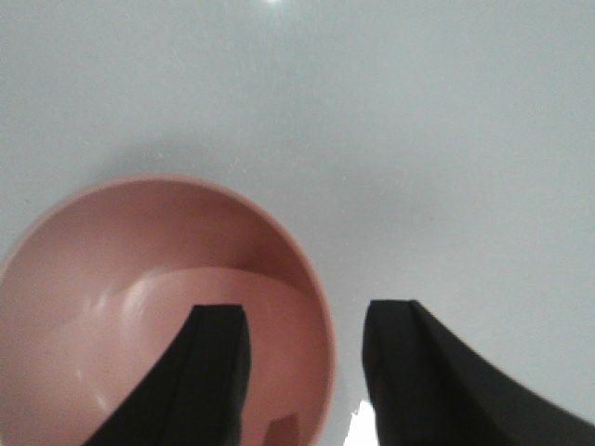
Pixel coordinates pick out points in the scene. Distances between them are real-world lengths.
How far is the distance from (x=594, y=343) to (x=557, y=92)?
12.4 centimetres

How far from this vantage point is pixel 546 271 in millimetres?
224

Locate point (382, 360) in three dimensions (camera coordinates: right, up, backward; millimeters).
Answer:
(17, -29, -90)

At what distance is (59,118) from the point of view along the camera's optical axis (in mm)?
240

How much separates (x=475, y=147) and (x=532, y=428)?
187mm

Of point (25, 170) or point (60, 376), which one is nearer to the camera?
point (60, 376)

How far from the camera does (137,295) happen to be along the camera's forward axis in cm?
22.2

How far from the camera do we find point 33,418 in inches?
7.28

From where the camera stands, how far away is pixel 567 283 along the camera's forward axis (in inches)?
8.79

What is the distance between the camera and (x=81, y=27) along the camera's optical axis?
24.4 centimetres

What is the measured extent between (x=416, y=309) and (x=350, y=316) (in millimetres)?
126

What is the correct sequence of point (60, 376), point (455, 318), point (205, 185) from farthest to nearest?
point (455, 318) > point (60, 376) > point (205, 185)

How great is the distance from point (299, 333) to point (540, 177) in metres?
0.141

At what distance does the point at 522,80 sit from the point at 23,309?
25.2 cm

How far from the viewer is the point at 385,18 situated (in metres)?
0.237

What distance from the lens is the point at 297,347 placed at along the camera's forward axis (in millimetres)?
199

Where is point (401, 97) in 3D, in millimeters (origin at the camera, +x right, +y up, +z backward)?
(54, 59, -235)

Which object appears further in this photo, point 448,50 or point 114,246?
point 448,50

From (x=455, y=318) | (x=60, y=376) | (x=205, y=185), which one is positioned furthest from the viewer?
(x=455, y=318)

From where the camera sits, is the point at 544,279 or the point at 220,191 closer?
the point at 220,191

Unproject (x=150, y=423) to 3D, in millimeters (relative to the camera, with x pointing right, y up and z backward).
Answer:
(-23, -33, -72)

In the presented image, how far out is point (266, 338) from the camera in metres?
0.212

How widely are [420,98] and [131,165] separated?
15.1 centimetres
